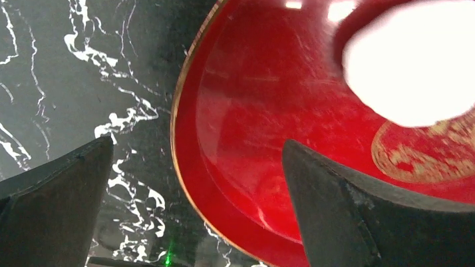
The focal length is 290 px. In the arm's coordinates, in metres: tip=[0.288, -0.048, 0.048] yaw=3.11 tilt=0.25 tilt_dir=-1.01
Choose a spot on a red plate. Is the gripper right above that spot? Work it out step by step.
Red plate: pixel (263, 92)
Where the gripper would land: (203, 107)
Error right in the picture ≈ 0.033 m
Error up in the picture ≈ 0.015 m
Picture right, in the arm's axes = (cos(yaw), sin(yaw)) = (cos(3.11), sin(3.11)) = (-1.000, 0.032)
Picture up, in the arm's axes = (-sin(yaw), cos(yaw)) = (-0.032, -1.000)
Move = error right × picture right + error up × picture up = 0.033 × (-1.000, 0.032) + 0.015 × (-0.032, -1.000) = (-0.033, -0.014) m
Goal = tip + move = (0.288, -0.048) + (-0.033, -0.014) = (0.255, -0.062) m
Distance to move = √((-0.033)² + (-0.014)²) = 0.036 m
Lined up (within 0.02 m)? 0.036 ≥ 0.02, so no
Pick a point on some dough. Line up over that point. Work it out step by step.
Dough: pixel (416, 54)
Where the gripper would land: (203, 107)
Error right in the picture ≈ 0.092 m
Error up in the picture ≈ 0.051 m
Picture right, in the arm's axes = (cos(yaw), sin(yaw)) = (cos(3.11), sin(3.11)) = (-1.000, 0.032)
Picture up, in the arm's axes = (-sin(yaw), cos(yaw)) = (-0.032, -1.000)
Move = error right × picture right + error up × picture up = 0.092 × (-1.000, 0.032) + 0.051 × (-0.032, -1.000) = (-0.094, -0.048) m
Goal = tip + move = (0.288, -0.048) + (-0.094, -0.048) = (0.194, -0.096) m
Distance to move = √((-0.094)² + (-0.048)²) = 0.106 m
Lined up to begin with (within 0.02 m)? 0.106 ≥ 0.02, so no
